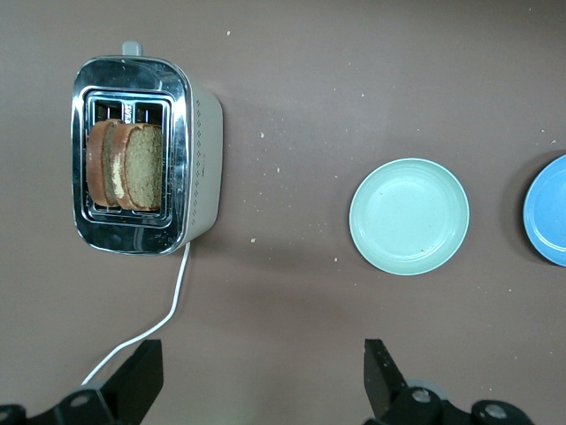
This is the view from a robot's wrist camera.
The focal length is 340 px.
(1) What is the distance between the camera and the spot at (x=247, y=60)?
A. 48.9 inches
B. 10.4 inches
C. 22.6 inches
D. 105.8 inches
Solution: C
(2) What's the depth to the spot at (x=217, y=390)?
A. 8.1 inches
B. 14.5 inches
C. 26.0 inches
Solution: C
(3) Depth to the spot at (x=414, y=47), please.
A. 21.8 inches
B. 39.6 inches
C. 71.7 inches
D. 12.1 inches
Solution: A
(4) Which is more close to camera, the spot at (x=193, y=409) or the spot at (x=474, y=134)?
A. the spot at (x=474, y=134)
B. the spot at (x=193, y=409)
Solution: A
